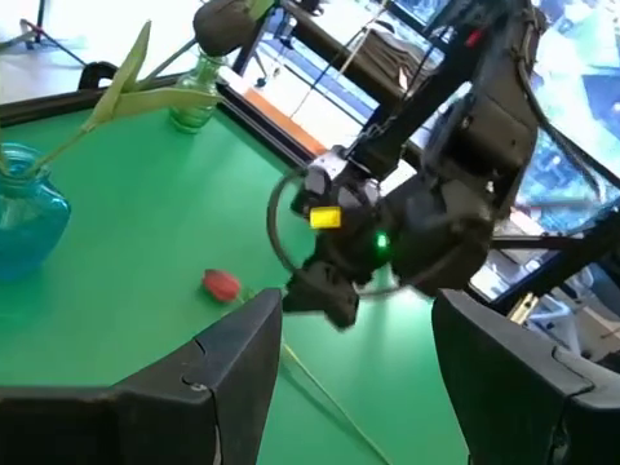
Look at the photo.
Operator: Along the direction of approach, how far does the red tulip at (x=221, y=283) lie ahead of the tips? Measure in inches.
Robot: around 13.5 inches
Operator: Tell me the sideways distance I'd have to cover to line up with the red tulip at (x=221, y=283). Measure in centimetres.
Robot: 11.2 centimetres to the left
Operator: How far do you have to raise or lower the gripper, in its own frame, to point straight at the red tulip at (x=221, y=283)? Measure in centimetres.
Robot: 16.3 centimetres down
